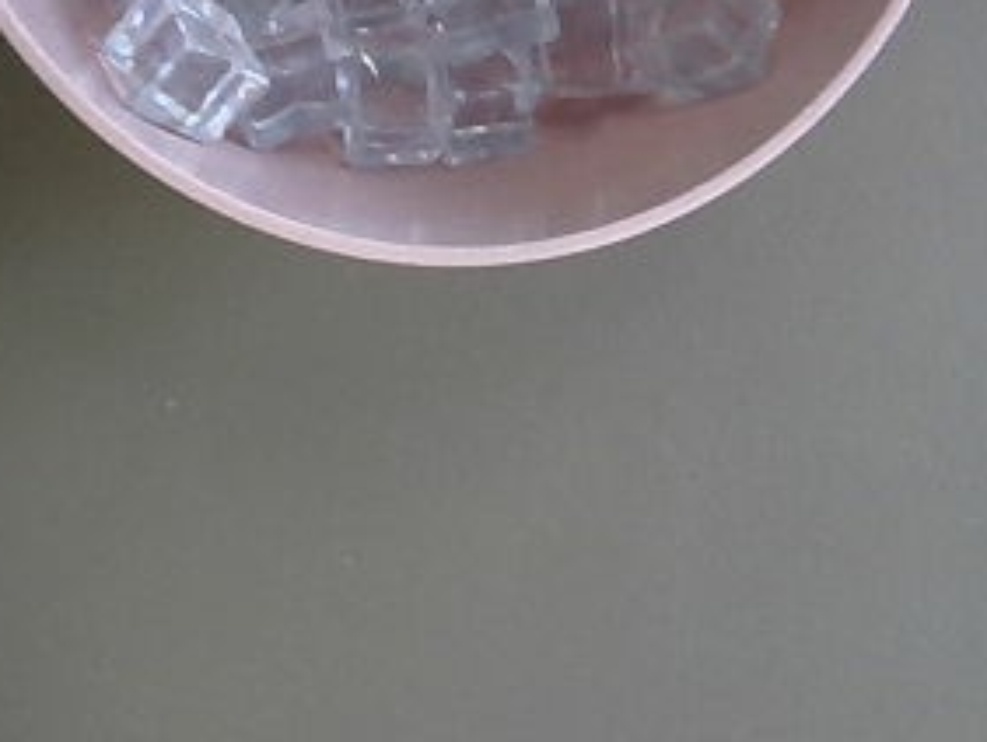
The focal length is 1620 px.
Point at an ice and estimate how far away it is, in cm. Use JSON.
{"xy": [180, 61], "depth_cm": 31.7}
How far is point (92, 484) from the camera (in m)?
0.381
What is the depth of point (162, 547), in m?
0.385
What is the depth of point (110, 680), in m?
0.385
